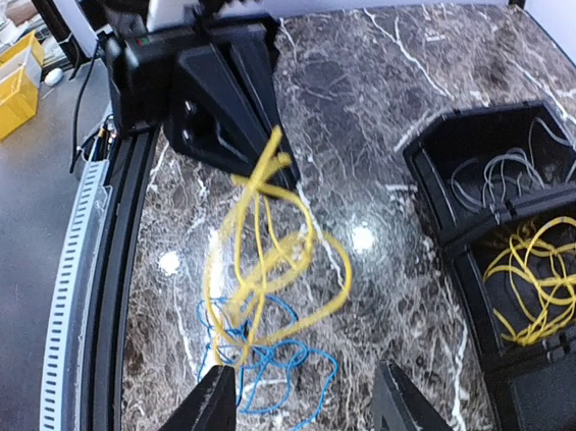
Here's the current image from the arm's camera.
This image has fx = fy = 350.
If the photo were mistakenly rotated 180 degrees and then flipped top-to-bottom, which side of centre would the black tray seen at (477, 135) be on, left or right?
1) left
2) right
=> 1)
Would the black tray seen at (477, 135) appear on the right or left if this photo were shown unmirrored?
1) right
2) left
=> 1)
